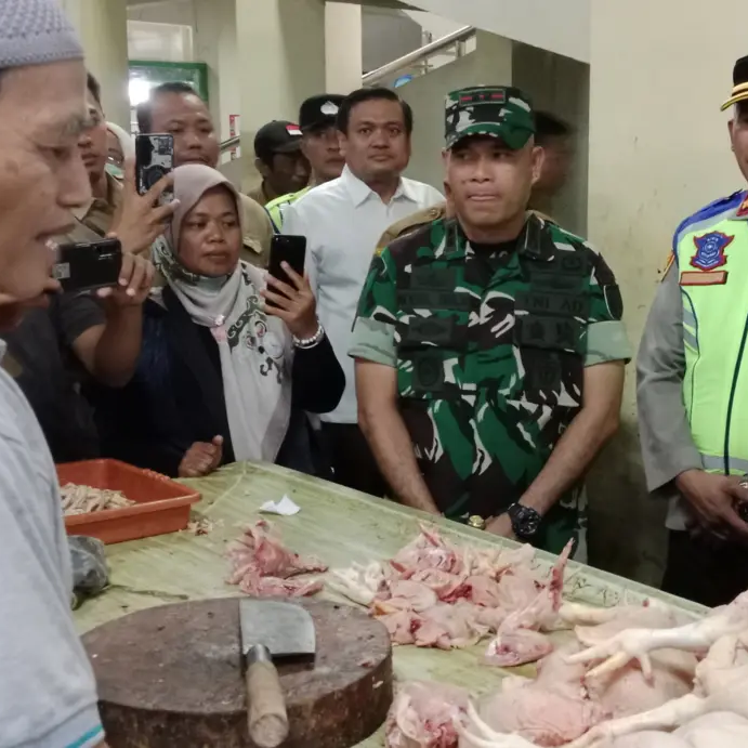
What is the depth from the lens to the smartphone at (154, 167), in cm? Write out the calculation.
Opposite edges: (142, 133), (142, 194)
True size parallel to the image plane ≈ 11.6 cm
Size in the image = 194 − 133 = 61 px
Focal length ≈ 1090 px
Depth = focal length × true size / size in the image = 1090 × 11.6 / 61 = 207.3 cm
